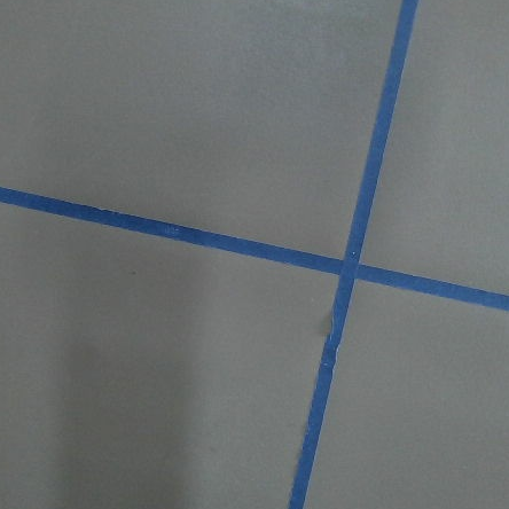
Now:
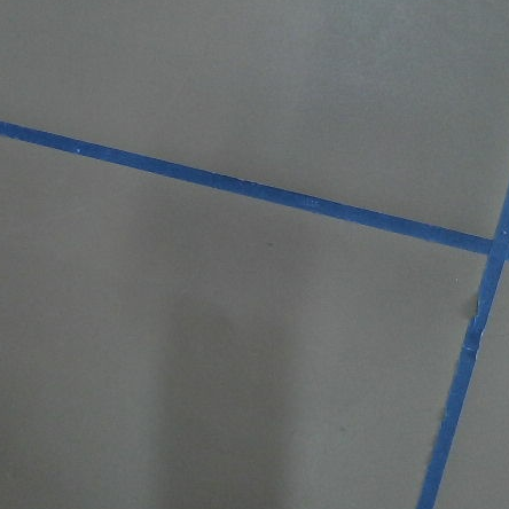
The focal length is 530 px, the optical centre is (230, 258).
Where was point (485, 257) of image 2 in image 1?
[337, 276]
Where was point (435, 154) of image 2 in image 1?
[286, 180]
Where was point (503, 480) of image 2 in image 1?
[363, 486]
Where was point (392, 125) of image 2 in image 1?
[246, 153]
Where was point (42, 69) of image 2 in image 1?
out of view
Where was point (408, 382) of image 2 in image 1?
[272, 400]
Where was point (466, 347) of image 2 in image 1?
[323, 363]
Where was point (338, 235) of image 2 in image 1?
[200, 261]
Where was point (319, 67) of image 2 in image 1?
[173, 95]
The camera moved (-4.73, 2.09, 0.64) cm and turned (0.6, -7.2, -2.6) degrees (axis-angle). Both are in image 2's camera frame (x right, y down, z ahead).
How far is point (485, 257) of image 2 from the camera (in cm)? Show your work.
Match in image 1: (337, 276)
Lens distortion: small
With the camera's turn undone = (337, 276) rotated by (-0.6, 7.2, 2.6) degrees = (407, 289)
Shift in x = 407 - 485 = -78 px
Pixels from centre = 407 - 230 = 177 px
Depth = (focal length * move right - pixels from centre * move ahead) / shift = (530 * (-4.73) - 177 * 0.64) / (-78) = (-2506.9 - 113.28) / (-78) = -2620.18 / (-78) = 33.6 cm
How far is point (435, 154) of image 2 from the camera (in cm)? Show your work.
Match in image 1: (286, 180)
Lens distortion: small
With the camera's turn undone = (286, 180) rotated by (-0.6, 7.2, 2.6) degrees = (358, 188)
Shift in x = 358 - 435 = -77 px
Pixels from centre = 358 - 230 = 128 px
Depth = (focal length * move right - pixels from centre * move ahead) / shift = (530 * (-4.73) - 128 * 0.64) / (-77) = (-2506.9 - 81.92) / (-77) = -2588.82 / (-77) = 33.6 cm
